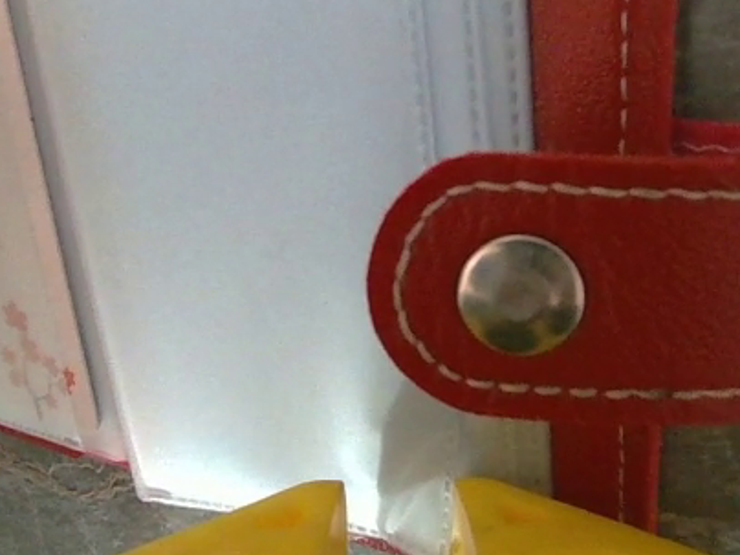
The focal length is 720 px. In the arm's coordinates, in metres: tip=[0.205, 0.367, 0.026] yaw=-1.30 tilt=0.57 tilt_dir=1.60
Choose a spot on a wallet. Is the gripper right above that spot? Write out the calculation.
Wallet: pixel (323, 189)
Where the gripper would land: (404, 500)
Offset right in the picture ≈ -0.010 m
Offset up in the picture ≈ 0.041 m
Picture right, in the arm's axes = (cos(yaw), sin(yaw)) = (cos(-1.30), sin(-1.30)) = (0.267, -0.964)
Picture up, in the arm's axes = (-sin(yaw), cos(yaw)) = (0.964, 0.267)
Move = offset right · picture right + offset up · picture up = -0.010 · (0.267, -0.964) + 0.041 · (0.964, 0.267) = (0.037, 0.021) m
Goal = tip + move = (0.205, 0.367) + (0.037, 0.021) = (0.242, 0.388) m
Length of the move = √(0.037² + 0.021²) = 0.043 m
Lined up (within 0.02 m)? 0.043 ≥ 0.02, so no
